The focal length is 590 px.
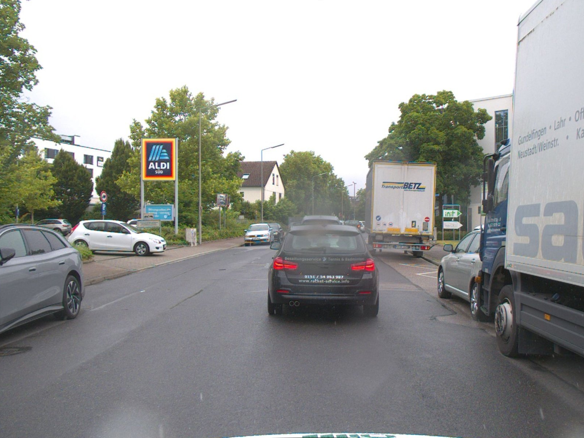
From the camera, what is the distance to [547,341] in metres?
6.20

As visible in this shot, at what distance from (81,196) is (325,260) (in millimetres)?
74060

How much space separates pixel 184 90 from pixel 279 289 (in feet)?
137

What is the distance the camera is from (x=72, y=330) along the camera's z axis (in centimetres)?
860

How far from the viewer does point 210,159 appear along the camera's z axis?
49.0 m

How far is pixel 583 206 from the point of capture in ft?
15.7

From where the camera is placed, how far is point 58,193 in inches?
2953

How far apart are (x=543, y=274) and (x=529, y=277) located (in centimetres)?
69

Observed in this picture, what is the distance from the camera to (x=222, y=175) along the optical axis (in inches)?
2180

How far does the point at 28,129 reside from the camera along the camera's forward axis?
19.0 m

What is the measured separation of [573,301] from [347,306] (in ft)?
13.9

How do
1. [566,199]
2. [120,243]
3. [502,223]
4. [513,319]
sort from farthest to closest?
1. [120,243]
2. [502,223]
3. [513,319]
4. [566,199]

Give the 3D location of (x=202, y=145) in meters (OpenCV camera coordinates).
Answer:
(-7.01, -5.54, 46.77)

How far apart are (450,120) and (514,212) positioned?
49.8 m

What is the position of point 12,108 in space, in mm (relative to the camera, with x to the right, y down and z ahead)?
(-8152, -3071, 17602)

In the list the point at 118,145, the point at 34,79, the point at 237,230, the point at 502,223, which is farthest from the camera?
the point at 118,145

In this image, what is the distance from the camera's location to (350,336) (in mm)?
7833

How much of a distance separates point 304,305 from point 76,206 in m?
72.8

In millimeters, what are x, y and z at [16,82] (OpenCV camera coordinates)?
(-9235, -4368, 20175)

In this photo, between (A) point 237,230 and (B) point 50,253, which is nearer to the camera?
(B) point 50,253

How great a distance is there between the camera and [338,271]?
28.3 feet

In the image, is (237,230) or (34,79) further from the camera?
(237,230)

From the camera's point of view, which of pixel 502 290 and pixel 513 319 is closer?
pixel 513 319
